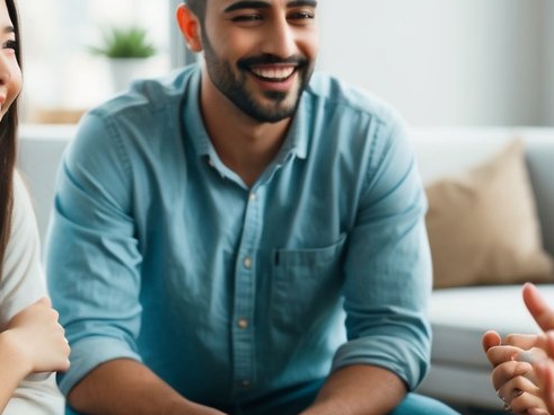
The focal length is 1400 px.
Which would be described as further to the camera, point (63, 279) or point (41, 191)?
point (41, 191)

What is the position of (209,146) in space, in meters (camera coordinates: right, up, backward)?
(-0.12, 0.11, -2.57)

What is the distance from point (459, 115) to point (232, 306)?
2.72 m

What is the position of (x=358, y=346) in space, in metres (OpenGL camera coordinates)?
(0.14, -0.25, -2.46)

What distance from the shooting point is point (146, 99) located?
104 inches

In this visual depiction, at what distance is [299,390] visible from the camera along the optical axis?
257 centimetres

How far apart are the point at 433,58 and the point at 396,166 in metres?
2.47

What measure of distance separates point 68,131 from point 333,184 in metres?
1.23

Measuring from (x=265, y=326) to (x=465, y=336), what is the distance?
3.71 ft

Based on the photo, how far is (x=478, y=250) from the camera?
3.99 m

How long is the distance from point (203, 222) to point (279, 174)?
0.54 feet

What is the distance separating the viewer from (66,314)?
248 cm

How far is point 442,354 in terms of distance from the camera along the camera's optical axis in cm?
364

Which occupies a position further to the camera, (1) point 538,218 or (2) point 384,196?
(1) point 538,218

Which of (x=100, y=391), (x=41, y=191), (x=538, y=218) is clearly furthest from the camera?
(x=538, y=218)

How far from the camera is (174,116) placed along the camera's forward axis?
8.59 ft

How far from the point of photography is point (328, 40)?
4926 millimetres

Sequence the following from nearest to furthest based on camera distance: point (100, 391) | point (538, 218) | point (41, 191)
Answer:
point (100, 391), point (41, 191), point (538, 218)

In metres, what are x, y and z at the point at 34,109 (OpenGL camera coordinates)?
(-0.77, 0.31, -4.48)

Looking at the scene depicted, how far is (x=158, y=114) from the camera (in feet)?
8.58

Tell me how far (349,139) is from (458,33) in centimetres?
257

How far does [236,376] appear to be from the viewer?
8.33 feet
